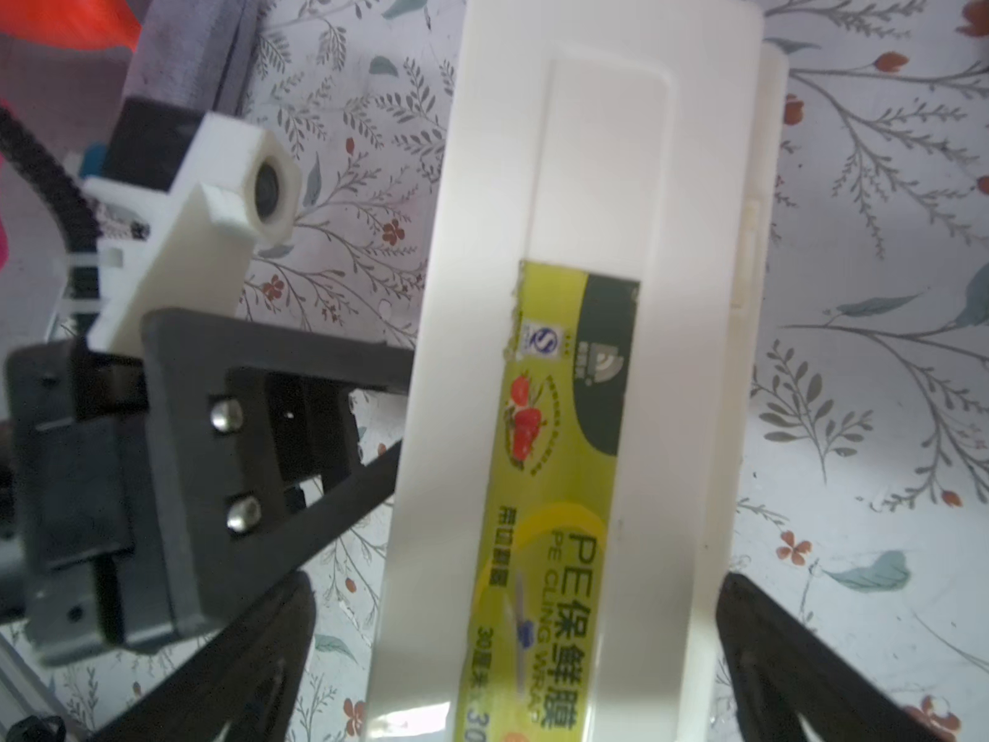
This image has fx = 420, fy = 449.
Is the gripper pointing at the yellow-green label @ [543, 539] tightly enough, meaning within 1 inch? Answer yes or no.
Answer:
yes
